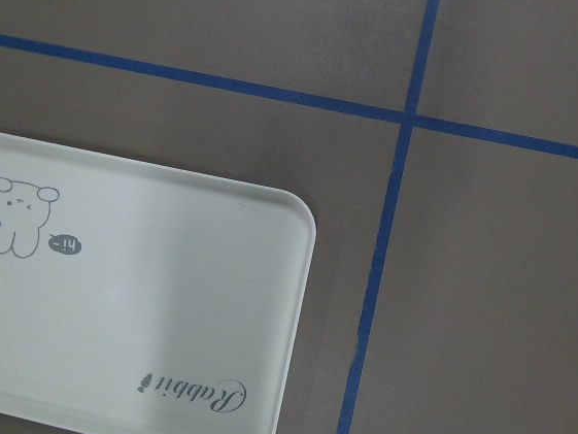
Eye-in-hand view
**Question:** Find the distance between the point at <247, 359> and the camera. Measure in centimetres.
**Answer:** 39.1 cm.

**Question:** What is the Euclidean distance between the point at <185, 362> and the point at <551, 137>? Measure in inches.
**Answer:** 14.0 in.

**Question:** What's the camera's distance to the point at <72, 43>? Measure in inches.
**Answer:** 16.4 in.

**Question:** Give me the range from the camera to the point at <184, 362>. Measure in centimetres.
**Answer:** 39.3 cm.

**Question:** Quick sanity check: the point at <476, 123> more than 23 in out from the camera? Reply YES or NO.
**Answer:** NO.

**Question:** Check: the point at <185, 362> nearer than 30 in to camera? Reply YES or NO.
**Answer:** YES.

